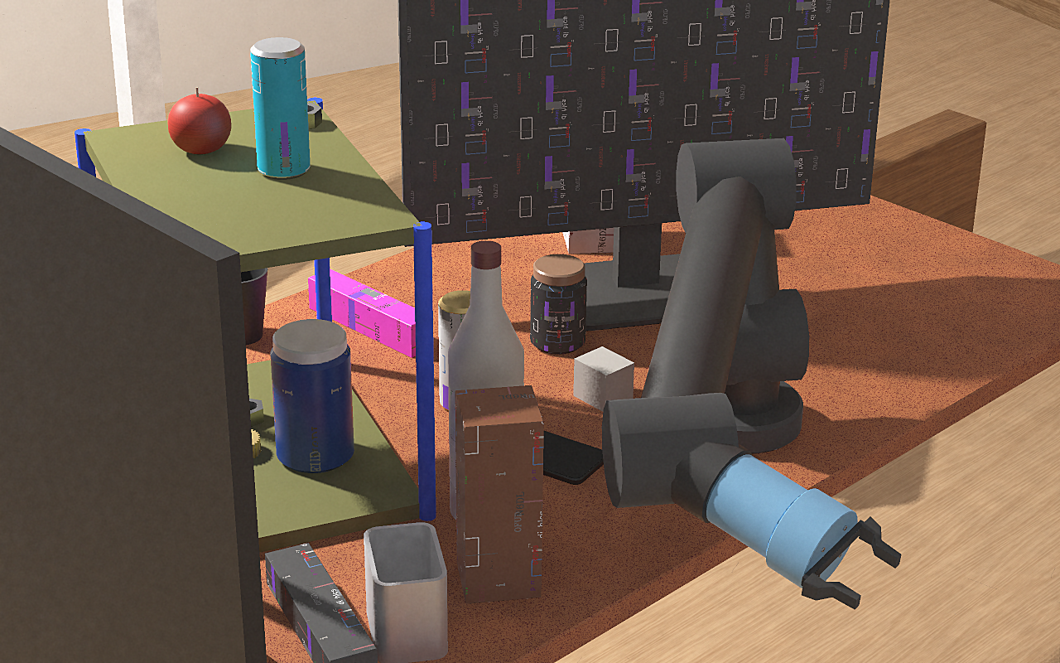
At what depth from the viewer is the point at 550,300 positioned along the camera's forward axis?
2.284 meters

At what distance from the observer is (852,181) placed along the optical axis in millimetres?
2458

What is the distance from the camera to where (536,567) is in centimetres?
186.7

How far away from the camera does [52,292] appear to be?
1.560 m

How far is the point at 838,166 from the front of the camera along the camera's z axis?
244.3 cm

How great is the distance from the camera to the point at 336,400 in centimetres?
201.3

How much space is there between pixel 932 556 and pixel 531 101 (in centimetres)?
149.5

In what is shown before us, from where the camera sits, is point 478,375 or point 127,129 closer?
point 478,375

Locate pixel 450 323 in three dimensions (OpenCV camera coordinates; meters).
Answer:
(-0.088, -0.009, 2.141)

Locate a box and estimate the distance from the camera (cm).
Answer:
[498,493], 182.1 cm

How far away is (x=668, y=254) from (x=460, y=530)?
2.595 ft

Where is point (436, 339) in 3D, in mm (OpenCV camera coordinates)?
(-114, 10, 2354)

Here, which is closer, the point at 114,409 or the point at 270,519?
the point at 114,409

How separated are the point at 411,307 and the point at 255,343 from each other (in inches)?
7.61

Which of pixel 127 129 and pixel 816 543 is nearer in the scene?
pixel 816 543

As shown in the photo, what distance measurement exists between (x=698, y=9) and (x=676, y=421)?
689 millimetres

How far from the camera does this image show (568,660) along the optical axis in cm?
316.3

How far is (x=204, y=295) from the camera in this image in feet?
4.552
